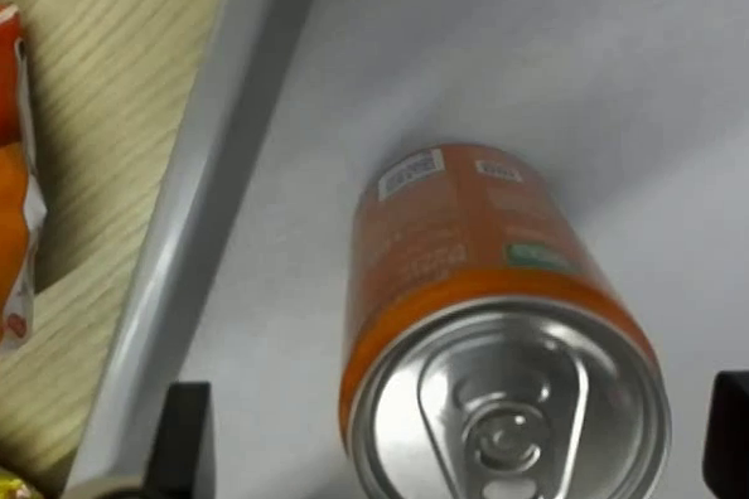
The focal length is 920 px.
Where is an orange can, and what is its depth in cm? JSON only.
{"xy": [501, 406], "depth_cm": 15.6}
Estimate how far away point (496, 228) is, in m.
0.17
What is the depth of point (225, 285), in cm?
26.2
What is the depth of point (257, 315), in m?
0.27
